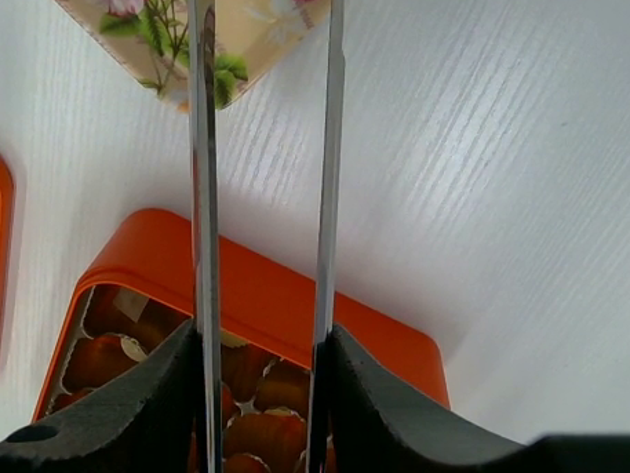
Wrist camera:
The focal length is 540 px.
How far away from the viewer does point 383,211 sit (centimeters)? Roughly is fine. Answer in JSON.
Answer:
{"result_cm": 25}
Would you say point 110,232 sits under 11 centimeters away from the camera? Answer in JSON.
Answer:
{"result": false}
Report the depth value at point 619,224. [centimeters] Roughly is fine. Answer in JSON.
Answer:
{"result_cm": 25}
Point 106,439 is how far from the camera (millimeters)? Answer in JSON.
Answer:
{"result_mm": 64}
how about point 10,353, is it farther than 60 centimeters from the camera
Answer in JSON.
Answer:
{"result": false}
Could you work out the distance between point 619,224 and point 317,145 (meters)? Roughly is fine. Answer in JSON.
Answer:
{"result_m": 0.14}
